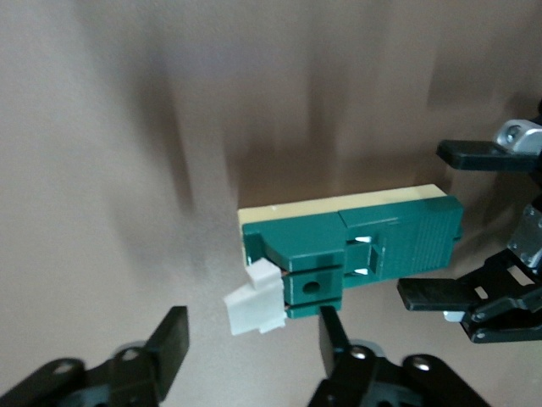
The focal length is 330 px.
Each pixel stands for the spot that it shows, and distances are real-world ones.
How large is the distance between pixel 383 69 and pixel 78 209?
17.0cm

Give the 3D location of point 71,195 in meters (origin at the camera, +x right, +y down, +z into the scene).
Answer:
(-0.102, -0.005, 0.164)

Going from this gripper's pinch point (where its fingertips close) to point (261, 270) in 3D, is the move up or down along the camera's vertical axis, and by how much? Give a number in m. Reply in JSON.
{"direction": "up", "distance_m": 0.031}

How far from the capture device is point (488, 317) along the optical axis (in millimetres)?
173

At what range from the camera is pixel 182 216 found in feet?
0.591

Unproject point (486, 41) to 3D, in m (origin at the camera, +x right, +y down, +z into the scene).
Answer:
(0.106, -0.082, 0.162)

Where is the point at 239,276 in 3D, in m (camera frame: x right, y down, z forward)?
(-0.022, 0.045, 0.207)

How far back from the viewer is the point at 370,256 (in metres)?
0.176

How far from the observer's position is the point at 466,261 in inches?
9.31

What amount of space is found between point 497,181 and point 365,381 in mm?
172

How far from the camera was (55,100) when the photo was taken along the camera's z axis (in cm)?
14.3

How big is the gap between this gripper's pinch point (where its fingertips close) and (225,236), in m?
0.052

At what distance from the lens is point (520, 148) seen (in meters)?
0.148

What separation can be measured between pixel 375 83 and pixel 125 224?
15.0cm

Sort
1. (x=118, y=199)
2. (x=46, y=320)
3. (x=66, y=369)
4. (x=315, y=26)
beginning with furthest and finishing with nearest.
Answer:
(x=46, y=320)
(x=118, y=199)
(x=315, y=26)
(x=66, y=369)

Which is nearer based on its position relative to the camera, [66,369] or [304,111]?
[66,369]

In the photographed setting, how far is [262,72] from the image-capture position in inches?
5.97

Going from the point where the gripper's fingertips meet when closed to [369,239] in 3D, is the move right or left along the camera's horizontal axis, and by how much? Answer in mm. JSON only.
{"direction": "right", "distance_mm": 61}

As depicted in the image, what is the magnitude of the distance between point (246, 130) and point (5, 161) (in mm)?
114

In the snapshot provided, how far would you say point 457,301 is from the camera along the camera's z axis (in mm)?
181

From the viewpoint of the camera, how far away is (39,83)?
139 millimetres

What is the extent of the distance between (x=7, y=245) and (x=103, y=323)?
73mm

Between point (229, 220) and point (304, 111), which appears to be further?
point (229, 220)

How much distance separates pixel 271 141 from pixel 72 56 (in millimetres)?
94

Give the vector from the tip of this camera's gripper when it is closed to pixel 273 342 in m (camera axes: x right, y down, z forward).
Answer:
(0.011, 0.042, 0.079)

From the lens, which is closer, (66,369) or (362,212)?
(66,369)

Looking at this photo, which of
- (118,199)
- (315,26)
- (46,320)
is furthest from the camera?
(46,320)
